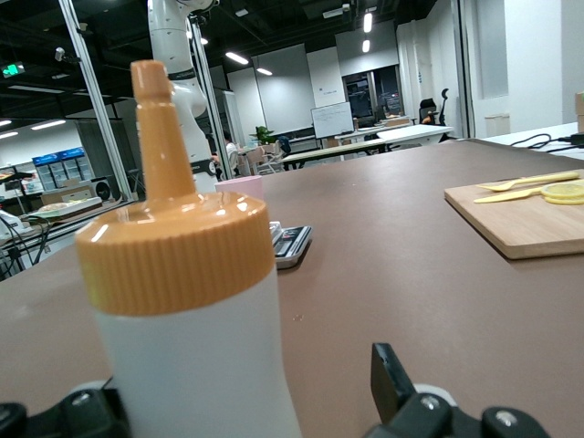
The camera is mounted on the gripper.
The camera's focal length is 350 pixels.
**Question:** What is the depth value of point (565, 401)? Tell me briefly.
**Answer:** Around 19.9 cm.

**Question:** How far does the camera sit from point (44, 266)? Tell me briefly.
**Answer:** Maybe 77.0 cm.

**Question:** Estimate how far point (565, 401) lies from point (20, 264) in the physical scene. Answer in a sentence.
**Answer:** I get 171.0 cm.

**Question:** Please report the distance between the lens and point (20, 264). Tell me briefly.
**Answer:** Looks like 138.1 cm.

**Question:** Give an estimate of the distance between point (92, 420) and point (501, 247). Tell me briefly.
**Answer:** approx 42.0 cm

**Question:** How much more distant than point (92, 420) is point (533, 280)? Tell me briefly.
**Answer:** Something like 23.3 cm.

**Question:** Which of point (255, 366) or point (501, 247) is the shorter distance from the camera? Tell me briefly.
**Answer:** Going with point (255, 366).

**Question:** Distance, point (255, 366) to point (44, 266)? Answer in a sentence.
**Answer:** They're about 86.0 cm apart.

